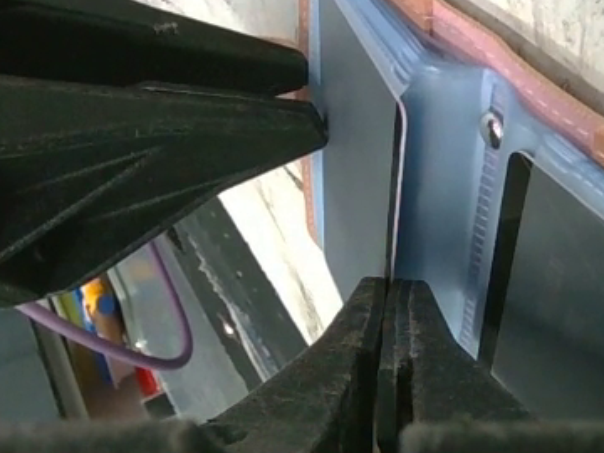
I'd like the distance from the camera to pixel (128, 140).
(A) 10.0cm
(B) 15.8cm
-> B
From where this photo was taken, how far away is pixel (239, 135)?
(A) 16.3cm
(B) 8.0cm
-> A
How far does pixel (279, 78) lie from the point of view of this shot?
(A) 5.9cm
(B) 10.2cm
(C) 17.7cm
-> C
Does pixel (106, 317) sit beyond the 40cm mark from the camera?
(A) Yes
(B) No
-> A
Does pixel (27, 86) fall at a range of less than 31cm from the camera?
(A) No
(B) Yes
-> B
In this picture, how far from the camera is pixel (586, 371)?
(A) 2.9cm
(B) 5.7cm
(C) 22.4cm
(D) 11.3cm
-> D
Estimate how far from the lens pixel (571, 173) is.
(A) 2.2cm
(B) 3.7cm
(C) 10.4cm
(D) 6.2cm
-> C
